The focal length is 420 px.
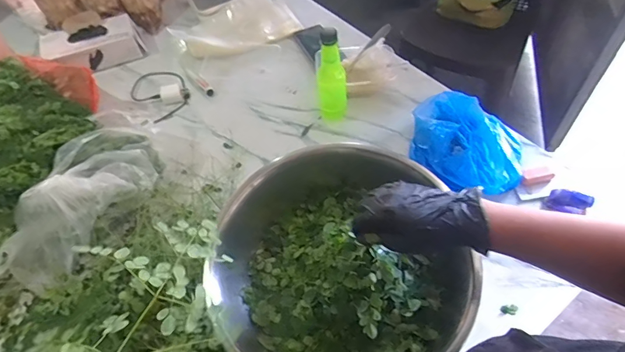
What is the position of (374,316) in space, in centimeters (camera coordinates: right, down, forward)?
(7.7, 17.6, 53.0)

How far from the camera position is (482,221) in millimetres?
443

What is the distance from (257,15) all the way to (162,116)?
36.8 cm

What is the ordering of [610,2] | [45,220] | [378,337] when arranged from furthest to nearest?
[610,2] > [45,220] > [378,337]

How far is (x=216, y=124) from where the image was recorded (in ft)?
2.968

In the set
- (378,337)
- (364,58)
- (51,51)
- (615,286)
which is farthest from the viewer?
(51,51)

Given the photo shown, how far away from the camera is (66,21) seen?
1.016 m

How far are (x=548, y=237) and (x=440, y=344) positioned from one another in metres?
0.204

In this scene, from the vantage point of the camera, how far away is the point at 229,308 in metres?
0.560

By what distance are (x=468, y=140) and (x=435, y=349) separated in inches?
15.01

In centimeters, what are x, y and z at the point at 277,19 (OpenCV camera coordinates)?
(-8.8, -39.5, 106.6)

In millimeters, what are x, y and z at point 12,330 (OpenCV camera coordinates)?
(-475, 244, 669)

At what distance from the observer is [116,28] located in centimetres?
102.6

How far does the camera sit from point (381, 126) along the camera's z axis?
0.865 m

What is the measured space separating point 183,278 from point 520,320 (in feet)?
1.631

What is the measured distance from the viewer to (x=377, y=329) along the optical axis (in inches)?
20.86

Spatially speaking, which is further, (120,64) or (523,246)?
(120,64)

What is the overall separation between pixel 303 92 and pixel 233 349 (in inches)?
23.50

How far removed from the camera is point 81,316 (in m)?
0.632

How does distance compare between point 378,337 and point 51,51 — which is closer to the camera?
point 378,337

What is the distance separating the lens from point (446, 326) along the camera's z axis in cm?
55.3

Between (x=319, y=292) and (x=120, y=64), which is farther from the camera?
(x=120, y=64)

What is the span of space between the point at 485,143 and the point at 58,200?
0.725m
